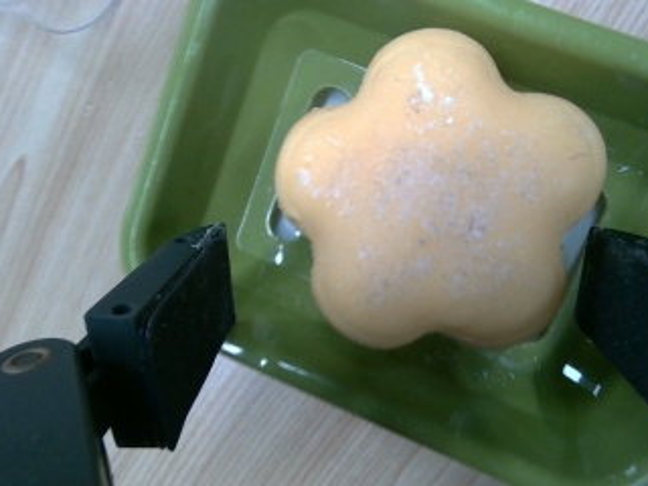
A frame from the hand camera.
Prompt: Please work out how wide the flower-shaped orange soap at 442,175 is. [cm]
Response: It measures about 6cm.

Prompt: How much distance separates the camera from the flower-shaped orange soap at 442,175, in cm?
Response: 7cm or so.

